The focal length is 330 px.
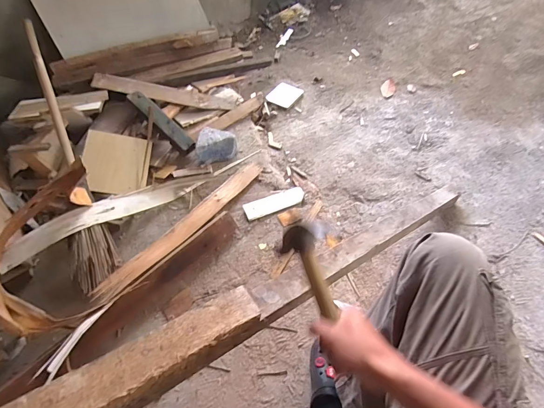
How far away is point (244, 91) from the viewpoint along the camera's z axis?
1.461 meters

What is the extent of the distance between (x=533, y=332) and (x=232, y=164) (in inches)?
38.18

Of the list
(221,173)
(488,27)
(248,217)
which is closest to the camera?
(248,217)

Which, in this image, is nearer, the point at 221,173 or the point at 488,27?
the point at 221,173

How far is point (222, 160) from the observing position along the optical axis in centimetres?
115.2

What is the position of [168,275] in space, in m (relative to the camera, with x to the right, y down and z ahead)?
(-0.279, 0.192, 0.884)

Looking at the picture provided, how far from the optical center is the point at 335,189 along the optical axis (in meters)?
1.110

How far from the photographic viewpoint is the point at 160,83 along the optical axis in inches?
51.47

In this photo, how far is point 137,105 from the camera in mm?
1166

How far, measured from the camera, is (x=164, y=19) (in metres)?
1.469

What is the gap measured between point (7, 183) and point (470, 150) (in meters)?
1.596

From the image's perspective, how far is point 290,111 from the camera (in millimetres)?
1371

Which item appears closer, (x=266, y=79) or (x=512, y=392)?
(x=512, y=392)

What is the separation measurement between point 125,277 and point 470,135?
1277 millimetres

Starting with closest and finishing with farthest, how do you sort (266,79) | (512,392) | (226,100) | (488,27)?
1. (512,392)
2. (226,100)
3. (266,79)
4. (488,27)

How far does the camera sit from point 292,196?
105.1 centimetres

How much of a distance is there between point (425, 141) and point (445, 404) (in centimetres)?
107.7

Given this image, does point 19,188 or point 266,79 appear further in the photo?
point 266,79

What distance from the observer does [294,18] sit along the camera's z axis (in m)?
1.765

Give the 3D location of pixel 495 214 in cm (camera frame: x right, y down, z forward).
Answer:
(69.9, 3.3, 102.5)

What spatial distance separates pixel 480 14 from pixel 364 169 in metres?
1.302

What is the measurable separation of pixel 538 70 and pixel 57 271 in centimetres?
200.4

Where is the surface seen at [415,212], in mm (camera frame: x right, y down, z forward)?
(389, 22, 889)
